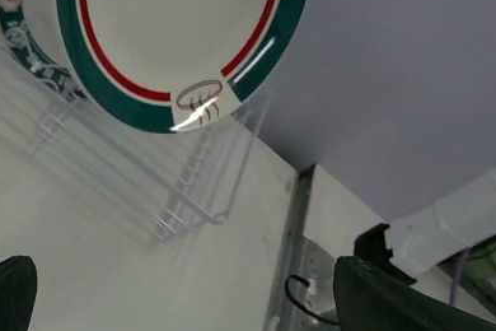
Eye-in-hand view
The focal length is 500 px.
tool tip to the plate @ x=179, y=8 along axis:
0.233 m
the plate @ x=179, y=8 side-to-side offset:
left 0.009 m
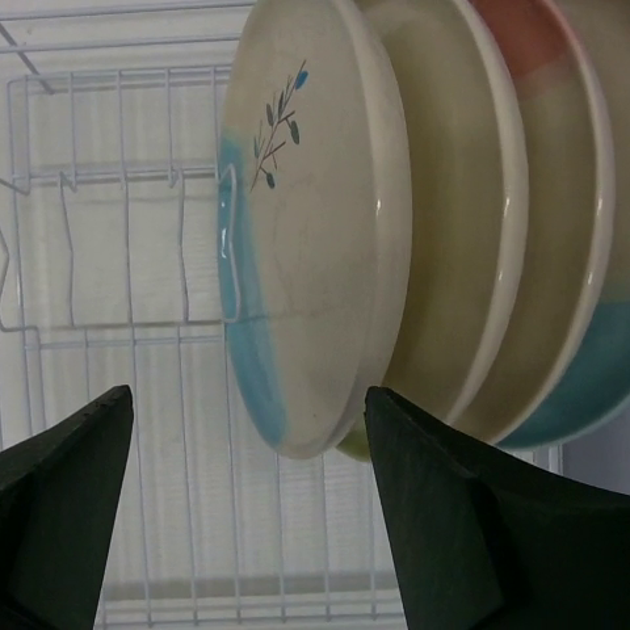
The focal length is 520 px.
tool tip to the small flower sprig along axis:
0.137 m
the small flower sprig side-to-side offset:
right 0.009 m
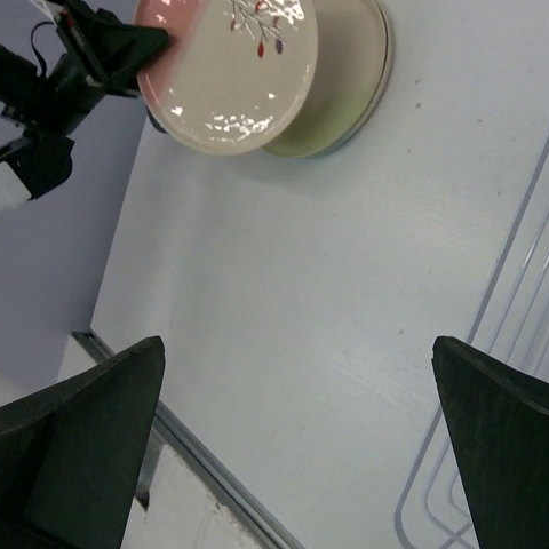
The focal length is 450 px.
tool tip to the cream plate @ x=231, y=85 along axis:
0.380 m
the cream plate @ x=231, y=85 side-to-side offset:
left 0.068 m
